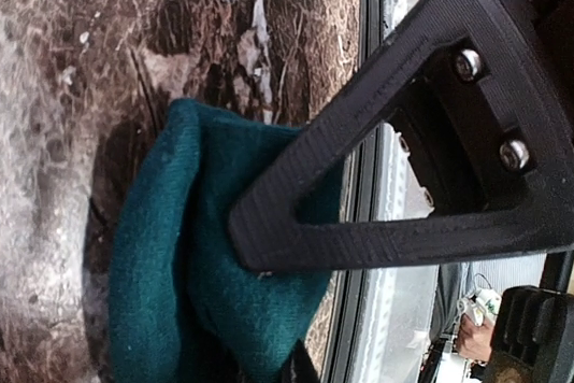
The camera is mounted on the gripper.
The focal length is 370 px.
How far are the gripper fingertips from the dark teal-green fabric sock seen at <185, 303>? 3 cm.
